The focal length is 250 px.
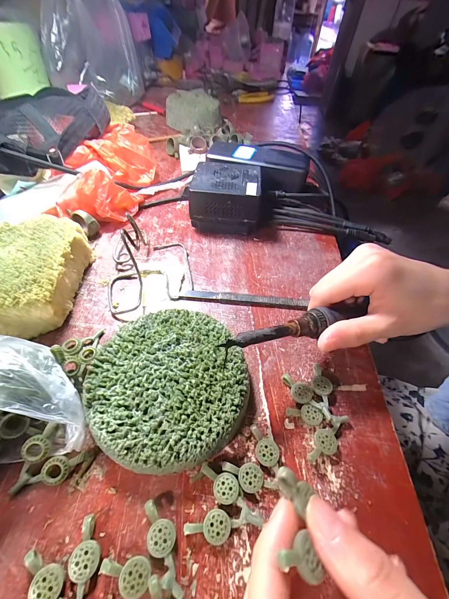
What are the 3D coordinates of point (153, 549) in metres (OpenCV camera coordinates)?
(-0.035, 0.122, 0.123)

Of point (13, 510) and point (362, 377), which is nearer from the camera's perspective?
point (13, 510)

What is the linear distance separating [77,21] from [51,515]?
0.76 meters

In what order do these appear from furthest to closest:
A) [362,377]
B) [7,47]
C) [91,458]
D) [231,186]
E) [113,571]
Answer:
[7,47]
[231,186]
[362,377]
[91,458]
[113,571]

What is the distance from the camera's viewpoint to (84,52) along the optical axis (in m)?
0.50

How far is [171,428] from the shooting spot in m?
0.14

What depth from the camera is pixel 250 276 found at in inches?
9.98

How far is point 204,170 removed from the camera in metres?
0.29

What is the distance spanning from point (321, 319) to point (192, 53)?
1.09 meters

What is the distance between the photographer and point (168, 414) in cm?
14.6

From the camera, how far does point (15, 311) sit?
0.586 feet

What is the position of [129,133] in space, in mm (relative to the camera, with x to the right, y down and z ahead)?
(-119, -208, 316)

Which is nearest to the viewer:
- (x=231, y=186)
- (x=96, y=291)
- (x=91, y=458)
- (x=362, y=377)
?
(x=91, y=458)

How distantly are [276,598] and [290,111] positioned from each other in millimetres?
785

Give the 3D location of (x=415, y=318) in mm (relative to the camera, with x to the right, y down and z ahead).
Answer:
(128, 13, 169)

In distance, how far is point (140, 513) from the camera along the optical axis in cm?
13.6

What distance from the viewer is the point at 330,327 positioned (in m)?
0.17

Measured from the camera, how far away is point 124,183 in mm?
309

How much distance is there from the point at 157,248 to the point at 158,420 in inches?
7.18

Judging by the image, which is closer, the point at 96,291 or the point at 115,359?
the point at 115,359

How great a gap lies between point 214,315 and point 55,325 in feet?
0.42

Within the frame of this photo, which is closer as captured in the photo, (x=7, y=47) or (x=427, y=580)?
(x=427, y=580)

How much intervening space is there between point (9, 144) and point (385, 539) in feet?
1.46
